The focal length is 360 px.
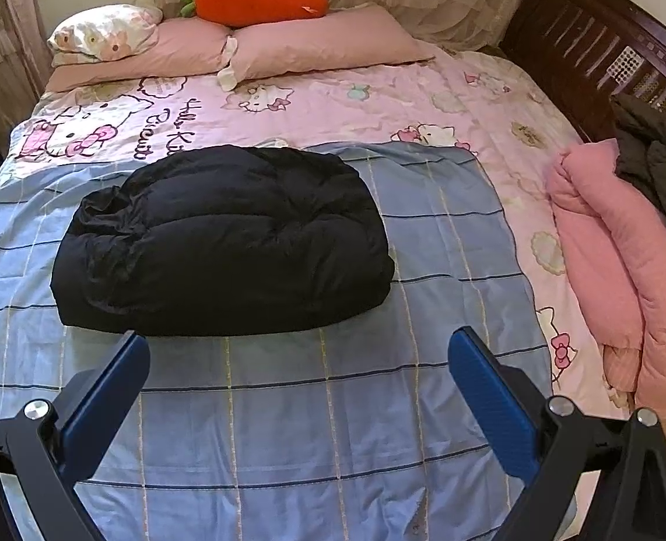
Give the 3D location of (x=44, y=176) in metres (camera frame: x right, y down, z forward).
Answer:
(-0.712, -0.215, 0.656)

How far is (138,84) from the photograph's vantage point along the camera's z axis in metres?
0.904

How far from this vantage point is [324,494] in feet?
1.503

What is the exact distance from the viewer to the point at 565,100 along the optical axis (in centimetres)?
104.2

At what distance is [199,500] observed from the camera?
42.7 centimetres

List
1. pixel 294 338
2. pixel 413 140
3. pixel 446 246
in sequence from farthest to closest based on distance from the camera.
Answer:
pixel 413 140 → pixel 446 246 → pixel 294 338

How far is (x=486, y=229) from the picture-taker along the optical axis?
0.724 meters

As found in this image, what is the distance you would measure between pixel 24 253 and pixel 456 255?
917 mm

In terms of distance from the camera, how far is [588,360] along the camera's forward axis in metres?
0.577

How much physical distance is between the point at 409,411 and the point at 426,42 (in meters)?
1.261

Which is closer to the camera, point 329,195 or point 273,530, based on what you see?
point 273,530

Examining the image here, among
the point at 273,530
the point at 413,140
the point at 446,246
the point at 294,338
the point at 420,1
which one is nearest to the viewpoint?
the point at 273,530

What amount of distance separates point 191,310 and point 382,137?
24.19 inches

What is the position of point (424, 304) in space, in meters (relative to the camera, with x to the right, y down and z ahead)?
(0.162, 0.061, 0.624)

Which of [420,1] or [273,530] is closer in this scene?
[273,530]

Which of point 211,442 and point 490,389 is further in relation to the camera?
point 211,442

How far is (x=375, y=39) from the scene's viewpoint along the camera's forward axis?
101.4cm

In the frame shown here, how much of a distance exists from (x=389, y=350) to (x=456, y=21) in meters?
1.343

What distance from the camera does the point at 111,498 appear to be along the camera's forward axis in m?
0.394

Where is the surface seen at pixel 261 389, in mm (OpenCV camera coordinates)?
(-107, 186, 530)

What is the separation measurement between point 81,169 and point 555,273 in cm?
111.6

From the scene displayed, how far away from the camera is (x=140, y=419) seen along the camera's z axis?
47.3 cm

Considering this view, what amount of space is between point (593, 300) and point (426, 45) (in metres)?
1.038
